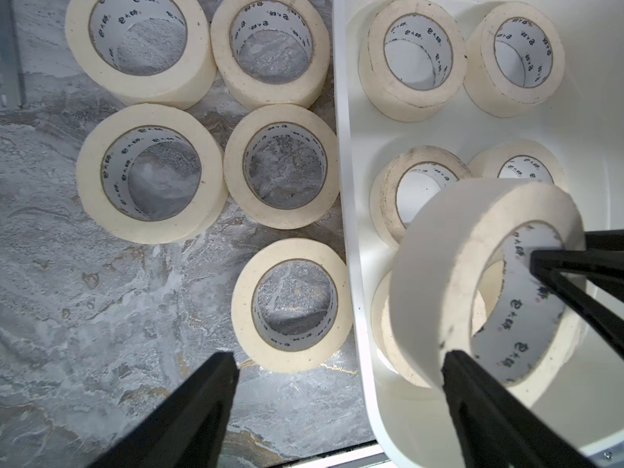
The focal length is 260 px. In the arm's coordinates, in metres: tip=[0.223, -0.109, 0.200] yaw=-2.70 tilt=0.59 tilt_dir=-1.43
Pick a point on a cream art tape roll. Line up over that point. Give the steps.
Cream art tape roll: pixel (97, 20)
Spot straight below the gripper: (306, 287)
Offset right in the image ≈ -0.190 m
Offset up in the image ≈ 0.232 m
Image right, in the arm's axes = (cos(yaw), sin(yaw)) = (cos(-2.70), sin(-2.70)) = (-0.904, -0.427)
Image up, in the arm's axes = (-sin(yaw), cos(yaw)) = (0.427, -0.904)
Move = offset right * image right + offset up * image up = -0.190 * (-0.904, -0.427) + 0.232 * (0.427, -0.904) = (0.271, -0.129) m
Goal = tip + move = (0.223, -0.109) + (0.271, -0.129) = (0.494, -0.238) m
Distance to move = sqrt(0.271^2 + (-0.129)^2) = 0.300 m
Lined up before moving (within 0.02 m)? 0.300 >= 0.02, so no
